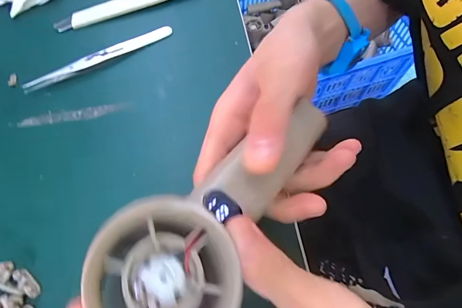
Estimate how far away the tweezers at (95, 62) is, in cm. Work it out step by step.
Edge pixels: (23, 89), (172, 28)
Actual size across the view ~ 13.9 cm
Size in the image = sqrt((172 - 23)**2 + (89 - 28)**2) = 161 px
Focal length ~ 330 px
Depth = focal length * actual size / size in the image = 330 * 13.9 / 161 = 28.5 cm
